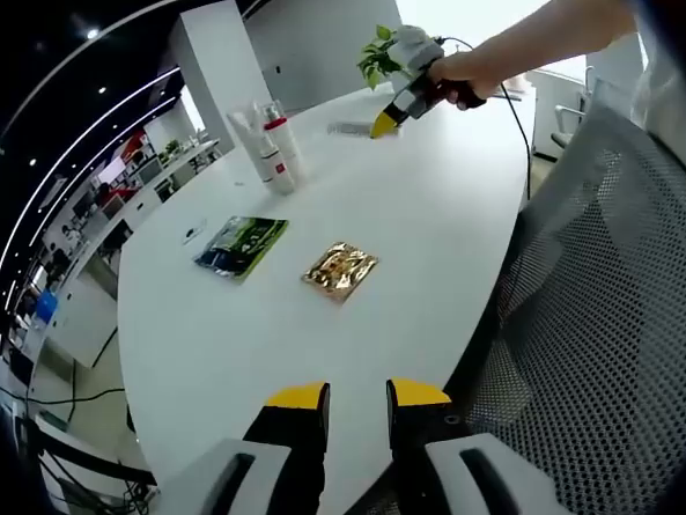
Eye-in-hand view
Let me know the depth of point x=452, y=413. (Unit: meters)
0.072
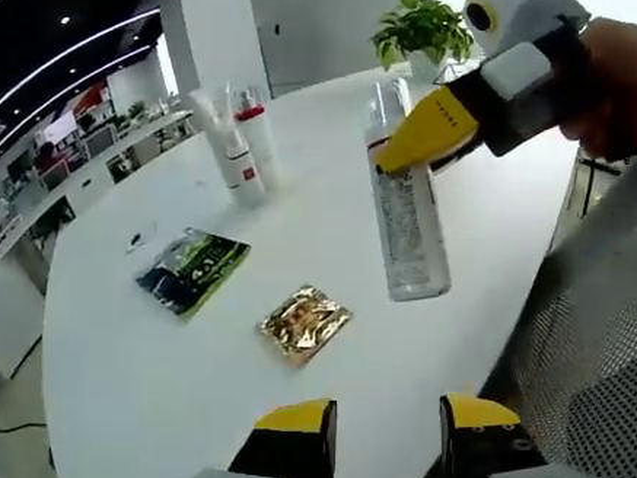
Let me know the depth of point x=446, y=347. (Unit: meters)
0.200
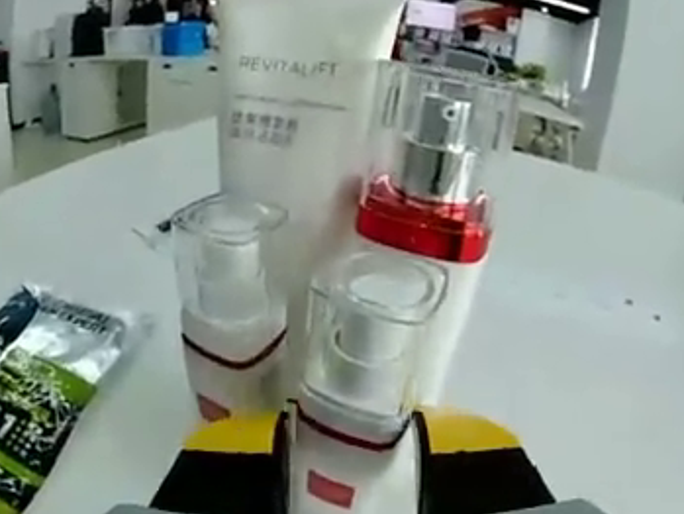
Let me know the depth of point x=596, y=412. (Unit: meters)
0.202
